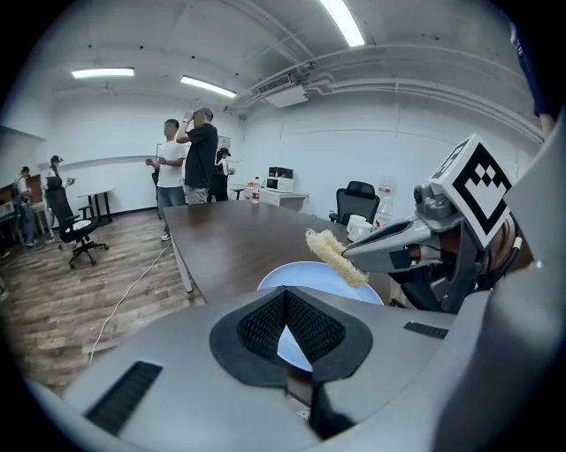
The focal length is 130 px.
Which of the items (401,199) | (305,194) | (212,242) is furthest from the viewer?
(305,194)

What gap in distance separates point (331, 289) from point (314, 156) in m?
3.25

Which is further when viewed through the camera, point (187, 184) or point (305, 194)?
point (305, 194)

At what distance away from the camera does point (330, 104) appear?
98.54 inches

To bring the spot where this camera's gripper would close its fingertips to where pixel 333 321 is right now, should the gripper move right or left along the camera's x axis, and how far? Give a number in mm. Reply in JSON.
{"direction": "right", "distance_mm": 19}

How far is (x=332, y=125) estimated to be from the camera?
2576mm

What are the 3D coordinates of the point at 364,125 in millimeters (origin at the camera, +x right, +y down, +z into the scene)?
(1668, -2037, 2164)

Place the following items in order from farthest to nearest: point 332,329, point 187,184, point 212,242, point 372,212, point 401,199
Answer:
point 401,199, point 372,212, point 187,184, point 212,242, point 332,329

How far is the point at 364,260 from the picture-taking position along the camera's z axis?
5.15 inches

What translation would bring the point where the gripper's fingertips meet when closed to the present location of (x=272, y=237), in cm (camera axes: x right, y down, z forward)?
(-5.6, 0.2, 42.8)

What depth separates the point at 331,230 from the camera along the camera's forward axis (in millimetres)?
689

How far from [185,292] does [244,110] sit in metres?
5.68

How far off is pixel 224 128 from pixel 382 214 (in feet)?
17.66

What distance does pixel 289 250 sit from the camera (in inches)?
17.76

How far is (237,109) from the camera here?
378.5cm

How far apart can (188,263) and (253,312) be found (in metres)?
0.34

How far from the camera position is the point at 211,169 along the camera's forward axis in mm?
1272

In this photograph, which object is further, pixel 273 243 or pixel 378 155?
pixel 378 155

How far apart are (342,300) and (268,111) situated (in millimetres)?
5245

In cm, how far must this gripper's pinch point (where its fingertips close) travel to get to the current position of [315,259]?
31.7

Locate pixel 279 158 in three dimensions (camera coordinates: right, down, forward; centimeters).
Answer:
(-15.8, -186.1, 359.6)

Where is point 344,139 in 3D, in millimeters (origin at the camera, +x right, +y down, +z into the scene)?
(1298, -1817, 2482)

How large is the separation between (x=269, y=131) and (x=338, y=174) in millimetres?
2715

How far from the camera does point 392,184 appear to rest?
6.681ft

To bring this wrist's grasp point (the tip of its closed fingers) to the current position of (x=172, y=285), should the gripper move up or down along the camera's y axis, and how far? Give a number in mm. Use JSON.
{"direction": "down", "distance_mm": 574}

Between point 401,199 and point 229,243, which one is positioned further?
point 401,199

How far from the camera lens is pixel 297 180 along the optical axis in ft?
10.81
